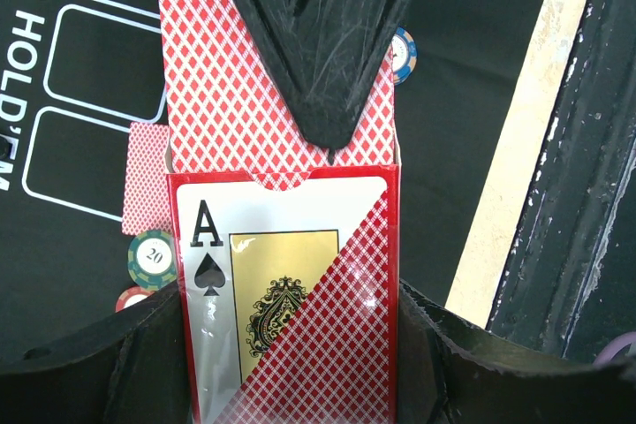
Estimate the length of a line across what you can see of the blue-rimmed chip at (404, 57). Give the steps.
Physical span: about 3.6 cm
Opposite edges: (403, 29), (405, 78)
Apparent span = sqrt((405 - 403)^2 + (78 - 29)^2) = 49 px
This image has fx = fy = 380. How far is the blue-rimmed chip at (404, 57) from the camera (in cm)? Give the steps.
Depth = focal length * physical span / apparent span = 380 * 3.6 / 49 = 27.9 cm
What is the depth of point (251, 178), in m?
0.103
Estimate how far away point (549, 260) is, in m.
0.294
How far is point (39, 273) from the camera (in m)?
0.301
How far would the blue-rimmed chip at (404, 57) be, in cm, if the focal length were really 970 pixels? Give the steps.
Depth = focal length * physical span / apparent span = 970 * 3.6 / 49 = 71.3 cm
